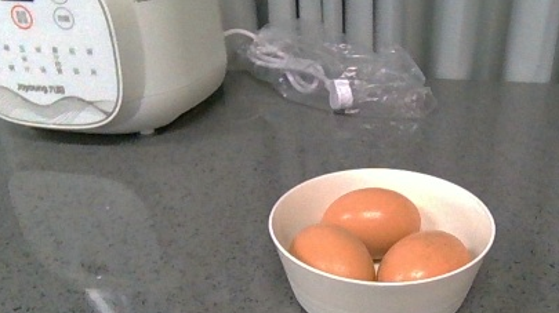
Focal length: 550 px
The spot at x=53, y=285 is 0 millimeters above the table.
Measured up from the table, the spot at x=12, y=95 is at 47 millimeters.
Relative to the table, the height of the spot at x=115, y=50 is 88 millimeters.
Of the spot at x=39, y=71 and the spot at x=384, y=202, the spot at x=384, y=202 is lower.
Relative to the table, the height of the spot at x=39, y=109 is 37 millimeters.
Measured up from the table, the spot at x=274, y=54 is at 32 millimeters.
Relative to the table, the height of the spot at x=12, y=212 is 0 millimeters.
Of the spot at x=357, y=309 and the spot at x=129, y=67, the spot at x=129, y=67 is higher.
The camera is 192 millimeters above the table.
